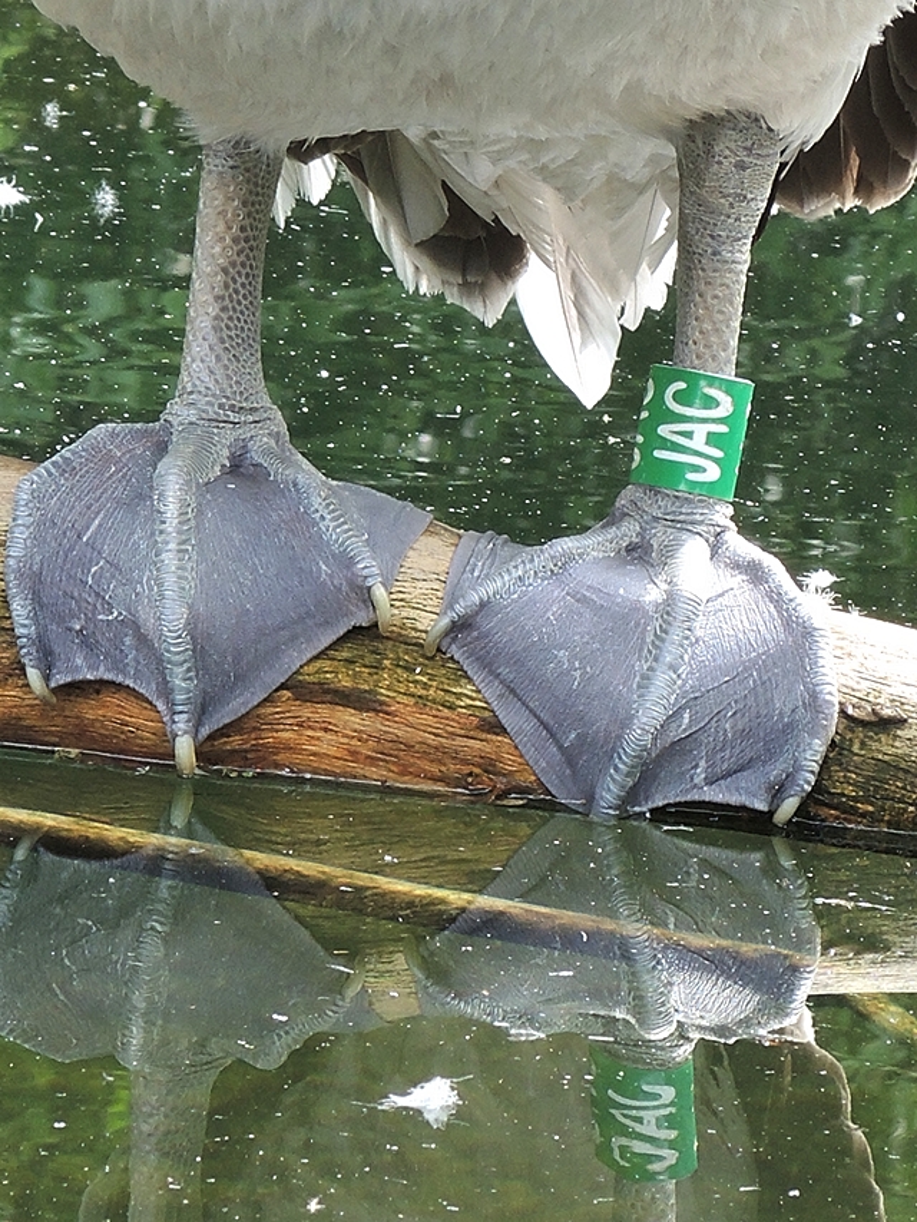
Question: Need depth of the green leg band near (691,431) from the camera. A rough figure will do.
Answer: About 98 cm.

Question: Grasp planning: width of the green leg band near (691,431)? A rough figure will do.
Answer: About 3 cm.

